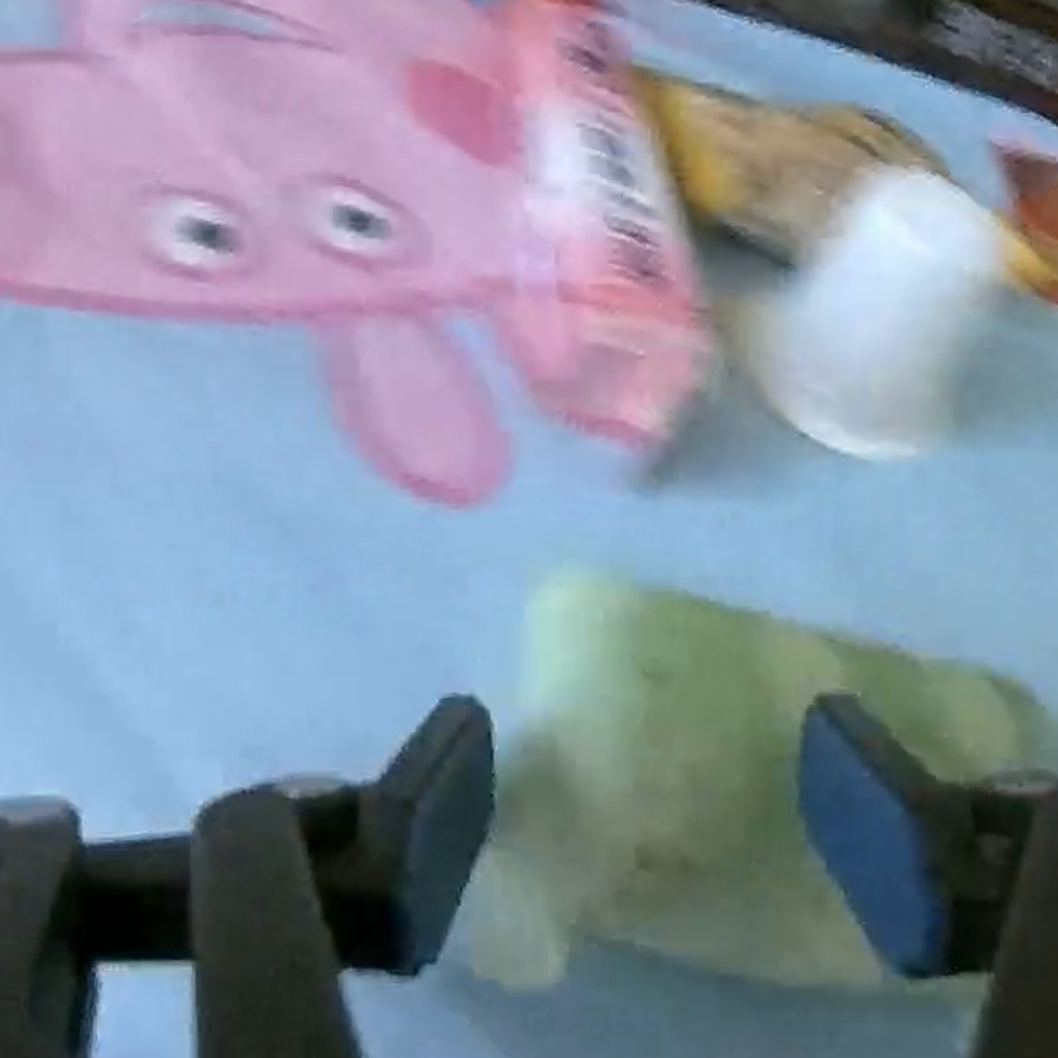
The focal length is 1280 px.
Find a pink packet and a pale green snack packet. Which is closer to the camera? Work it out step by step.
Pink packet: pixel (597, 210), depth ≈ 22.1 cm
Pale green snack packet: pixel (721, 724), depth ≈ 15.5 cm
Depths: 15.5 < 22.1
Closer: pale green snack packet
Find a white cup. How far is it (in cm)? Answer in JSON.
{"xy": [875, 324], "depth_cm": 22.5}
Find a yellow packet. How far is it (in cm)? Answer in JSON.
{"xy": [769, 160], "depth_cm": 25.8}
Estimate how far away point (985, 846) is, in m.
0.10
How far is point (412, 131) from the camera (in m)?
0.25
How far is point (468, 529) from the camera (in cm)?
19.2
